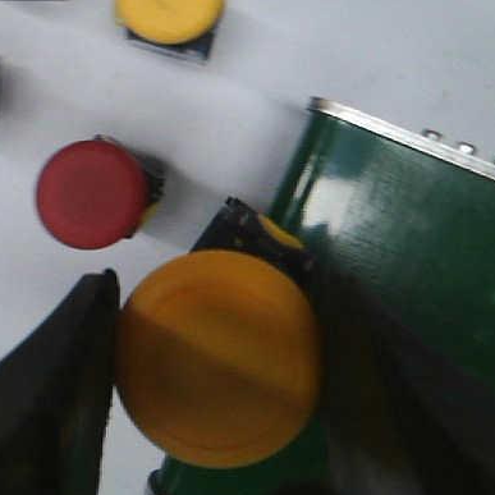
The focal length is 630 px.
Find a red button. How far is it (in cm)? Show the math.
Position in the image: (91, 192)
Edge pixels: (36, 194), (146, 194)
Apparent span = 146 − 36 = 110 px
True span ≈ 3.8 cm
Distance from the camera = focal length × true span ÷ apparent span = 630 × 3.8 ÷ 110 = 21.8 cm
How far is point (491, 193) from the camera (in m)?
0.226
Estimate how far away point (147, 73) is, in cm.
29.1
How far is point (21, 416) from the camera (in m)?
0.072
